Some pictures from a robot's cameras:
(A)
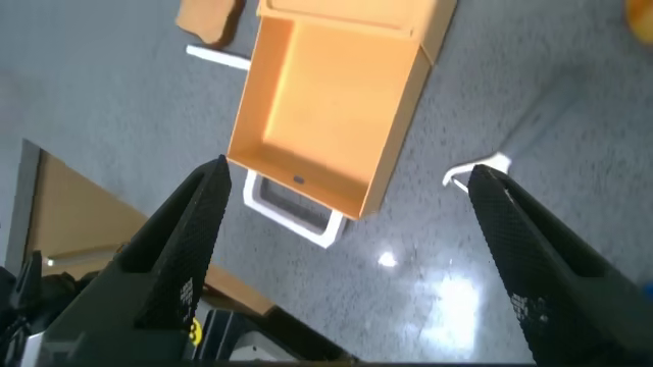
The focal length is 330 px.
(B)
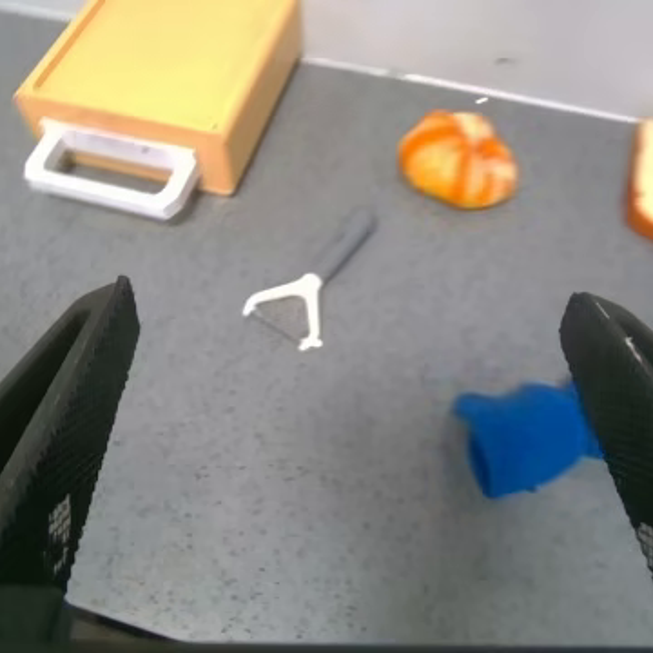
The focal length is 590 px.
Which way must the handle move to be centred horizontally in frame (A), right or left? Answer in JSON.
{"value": "left"}
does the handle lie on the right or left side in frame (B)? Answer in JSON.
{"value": "left"}
